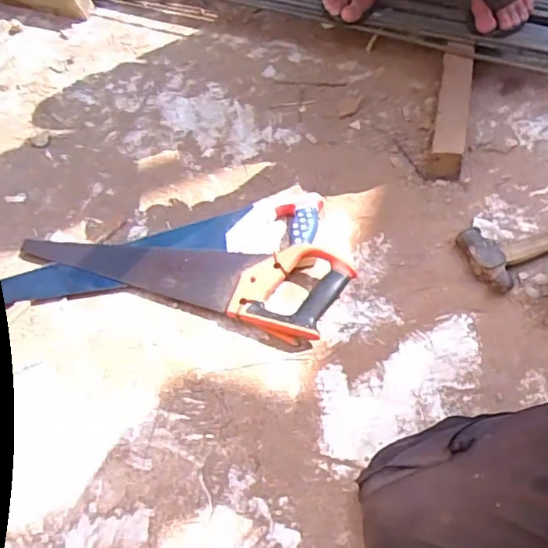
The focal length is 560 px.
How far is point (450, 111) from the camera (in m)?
0.902
